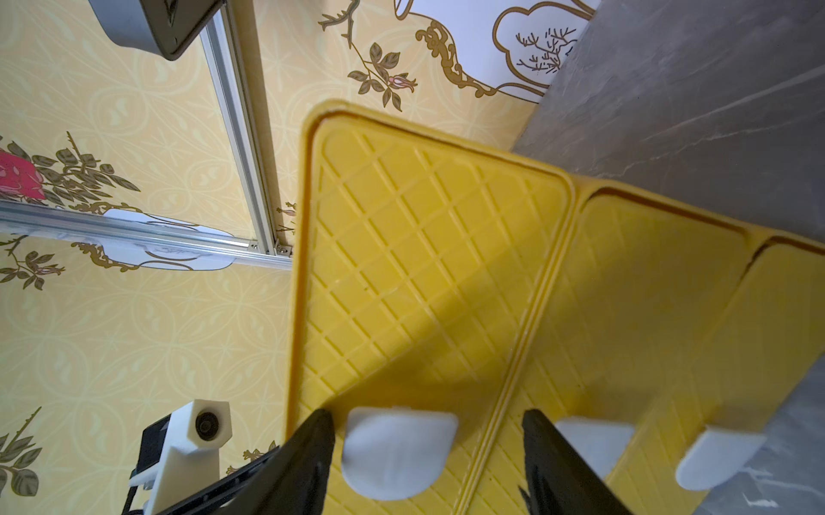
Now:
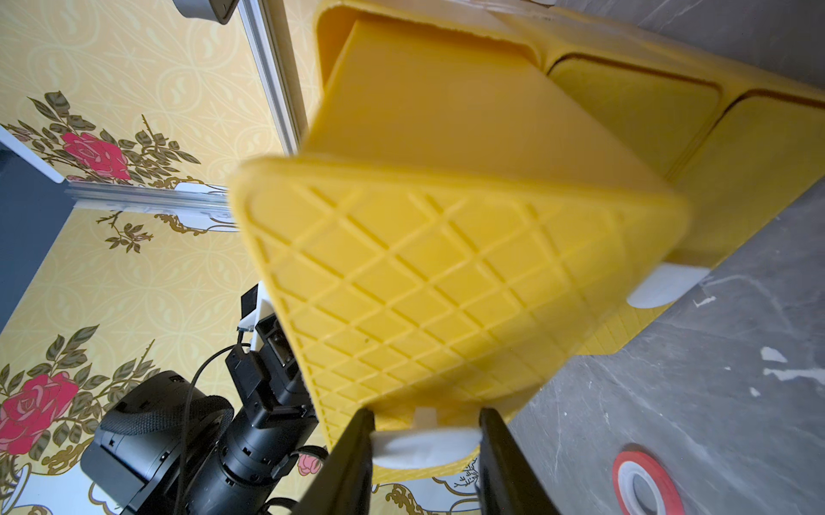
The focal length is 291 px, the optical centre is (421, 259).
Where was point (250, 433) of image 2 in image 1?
out of view
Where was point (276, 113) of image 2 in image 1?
[238, 151]
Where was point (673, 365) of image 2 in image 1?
out of view
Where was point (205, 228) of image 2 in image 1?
[136, 263]
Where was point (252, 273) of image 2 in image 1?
[190, 320]
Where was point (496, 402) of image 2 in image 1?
moved
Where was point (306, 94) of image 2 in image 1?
[276, 134]
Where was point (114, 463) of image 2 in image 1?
out of view
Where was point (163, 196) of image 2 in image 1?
[86, 222]
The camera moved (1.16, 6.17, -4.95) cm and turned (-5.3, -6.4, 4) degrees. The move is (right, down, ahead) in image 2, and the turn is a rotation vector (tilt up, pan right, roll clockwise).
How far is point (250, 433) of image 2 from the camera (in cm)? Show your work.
Match in image 1: out of view, so can't triangulate
Estimated depth ≈ 20.6 cm
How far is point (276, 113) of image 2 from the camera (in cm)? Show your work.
Match in image 1: (238, 151)
Lens distortion: small, but non-square pixels can throw off triangulation
Estimated depth ≈ 51.5 cm
